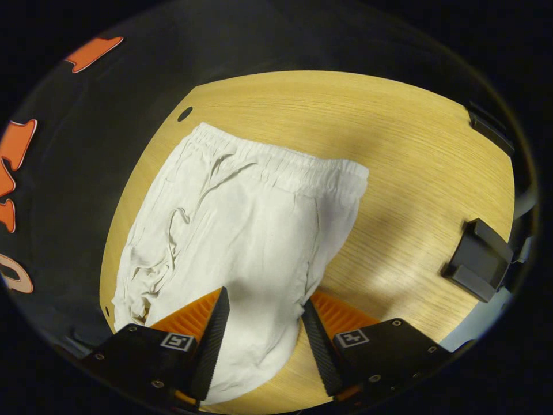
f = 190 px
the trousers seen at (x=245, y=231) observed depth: 18.1 centimetres
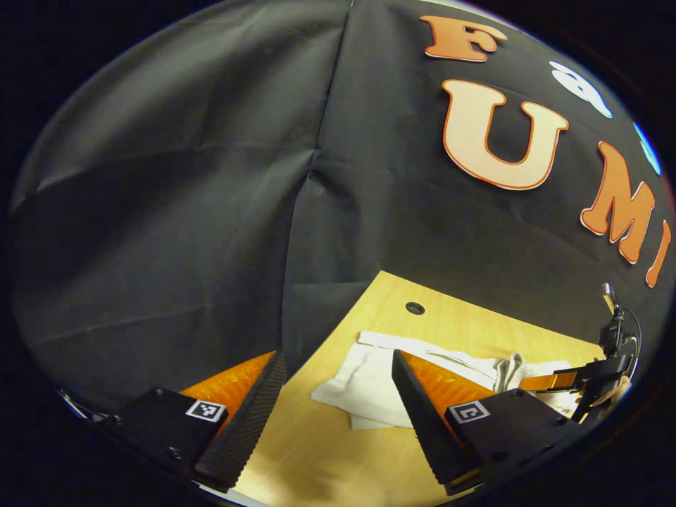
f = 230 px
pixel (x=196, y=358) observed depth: 47.5 centimetres
